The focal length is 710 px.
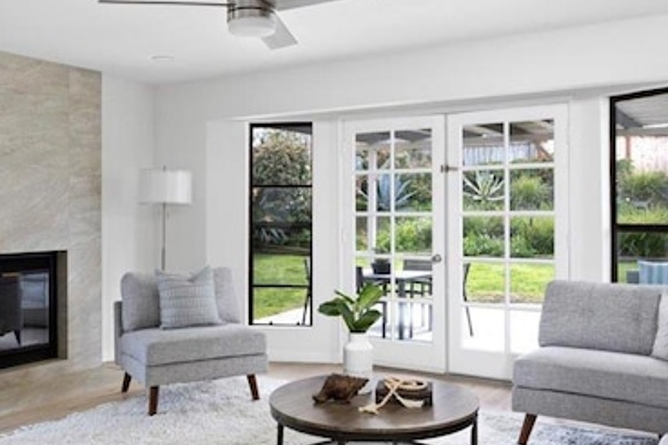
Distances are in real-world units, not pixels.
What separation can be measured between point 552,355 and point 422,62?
2.37 metres

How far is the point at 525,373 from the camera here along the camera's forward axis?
3.72 m

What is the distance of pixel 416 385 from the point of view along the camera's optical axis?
3.15 m

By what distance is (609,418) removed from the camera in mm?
3496

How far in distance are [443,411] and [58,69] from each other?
4214 millimetres

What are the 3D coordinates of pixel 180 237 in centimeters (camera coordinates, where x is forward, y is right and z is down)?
(633, -139, 13)

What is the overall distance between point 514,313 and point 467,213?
82cm

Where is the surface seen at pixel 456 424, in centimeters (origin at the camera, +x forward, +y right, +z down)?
(281, 49, 80)

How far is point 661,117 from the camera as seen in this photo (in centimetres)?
468

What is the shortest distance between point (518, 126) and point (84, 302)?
371 cm

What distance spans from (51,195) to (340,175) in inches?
91.0

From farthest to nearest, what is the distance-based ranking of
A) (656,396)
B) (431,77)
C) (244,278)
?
1. (244,278)
2. (431,77)
3. (656,396)

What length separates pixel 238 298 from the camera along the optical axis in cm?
571

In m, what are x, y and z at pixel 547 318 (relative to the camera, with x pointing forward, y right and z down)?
(4.18, 1.25, 0.57)

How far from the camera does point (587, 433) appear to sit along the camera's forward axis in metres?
4.00

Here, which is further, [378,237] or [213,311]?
[378,237]

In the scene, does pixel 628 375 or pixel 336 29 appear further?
pixel 336 29

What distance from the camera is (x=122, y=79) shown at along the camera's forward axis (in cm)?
616

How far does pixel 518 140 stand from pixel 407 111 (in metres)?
0.90

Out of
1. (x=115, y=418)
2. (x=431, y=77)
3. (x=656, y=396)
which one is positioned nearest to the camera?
(x=656, y=396)

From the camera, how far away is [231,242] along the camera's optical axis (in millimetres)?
6105

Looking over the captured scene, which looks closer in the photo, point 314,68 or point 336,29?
point 336,29

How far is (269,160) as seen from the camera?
618cm
